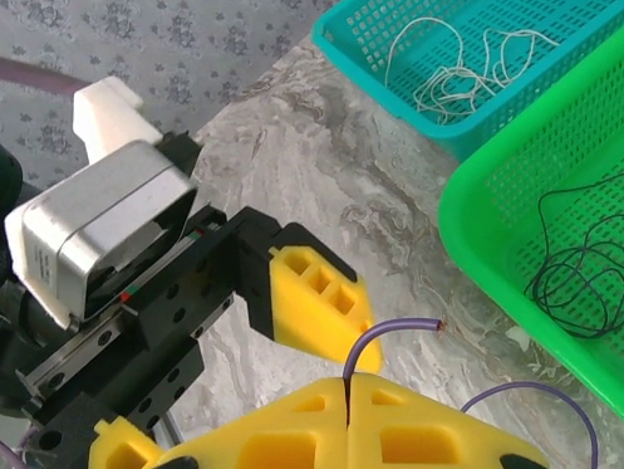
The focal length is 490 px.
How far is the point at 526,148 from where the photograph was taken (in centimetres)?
38.8

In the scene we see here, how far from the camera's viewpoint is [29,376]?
16.5 centimetres

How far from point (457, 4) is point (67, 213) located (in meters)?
0.601

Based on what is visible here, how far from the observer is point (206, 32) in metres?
0.717

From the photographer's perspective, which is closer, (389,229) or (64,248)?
(64,248)

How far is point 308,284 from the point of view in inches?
7.92

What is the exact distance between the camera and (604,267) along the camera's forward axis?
38.8cm

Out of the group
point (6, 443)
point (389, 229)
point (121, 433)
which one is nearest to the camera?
point (121, 433)

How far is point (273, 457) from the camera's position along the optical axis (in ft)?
0.246

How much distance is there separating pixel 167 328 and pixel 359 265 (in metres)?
0.318

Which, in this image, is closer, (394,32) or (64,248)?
(64,248)

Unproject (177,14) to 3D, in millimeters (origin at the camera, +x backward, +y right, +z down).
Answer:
(-681, -187, -307)

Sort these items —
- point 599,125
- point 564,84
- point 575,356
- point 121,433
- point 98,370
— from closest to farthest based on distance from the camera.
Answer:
point 121,433 < point 98,370 < point 575,356 < point 564,84 < point 599,125

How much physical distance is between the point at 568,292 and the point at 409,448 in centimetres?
37.5

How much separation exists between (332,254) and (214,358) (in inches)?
13.61

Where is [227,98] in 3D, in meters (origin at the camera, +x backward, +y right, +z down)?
(-0.801, -0.136, -0.222)

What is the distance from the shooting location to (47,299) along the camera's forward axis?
15.4 centimetres

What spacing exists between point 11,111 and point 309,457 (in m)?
0.708

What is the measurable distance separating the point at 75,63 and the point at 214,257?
1.862ft

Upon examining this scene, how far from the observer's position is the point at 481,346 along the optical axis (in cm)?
40.7

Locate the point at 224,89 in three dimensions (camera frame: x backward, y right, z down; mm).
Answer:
(-786, -140, -232)

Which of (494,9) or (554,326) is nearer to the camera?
(554,326)

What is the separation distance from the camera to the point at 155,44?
2.253 feet
